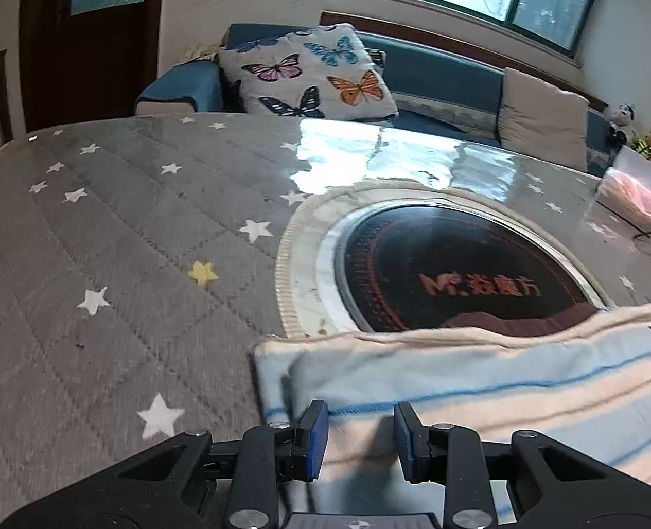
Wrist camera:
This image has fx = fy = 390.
The folded blue-and-cream striped cloth at (539, 399) and the table at (101, 244): distance? (Unit: meters) No need to be exact.

0.31

The round black cooktop at (456, 280) and pixel (537, 340): distance? (Unit: meters) No need to be exact.

0.08

Pixel (182, 455) and pixel (373, 482): distance? (Unit: meters) No need to be exact.

0.08

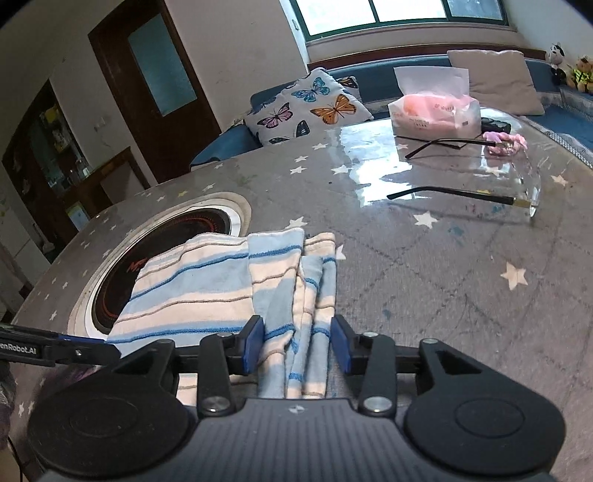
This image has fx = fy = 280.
Pixel (382, 371) and pixel (223, 320): distance? (Unit: meters) No need to be exact.

0.13

Pixel (326, 349) and the cloth at (230, 289): distance? (Unit: meters) No need to be exact.

0.08

Pixel (245, 353) and pixel (414, 36): distance? (Unit: meters) No need to be exact.

2.61

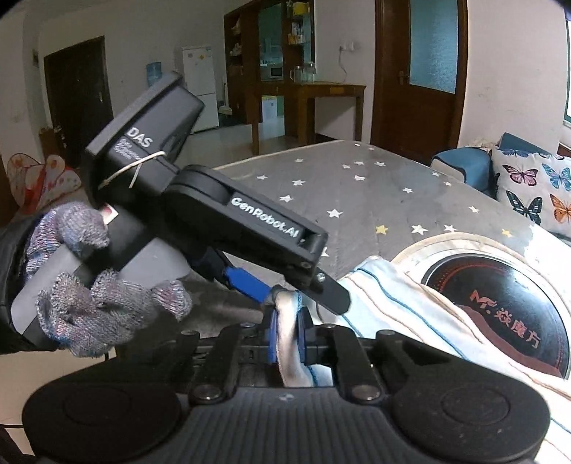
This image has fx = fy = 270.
The black cooker plate at (503, 298) and the cloth at (395, 298): distance? (Unit: meters) No need to be exact.

0.16

Pixel (441, 52) and pixel (120, 177): distance? (Unit: meters) No need to be exact.

2.72

Pixel (301, 276) and pixel (366, 90): distance? (Unit: meters) No need to be exact.

2.62

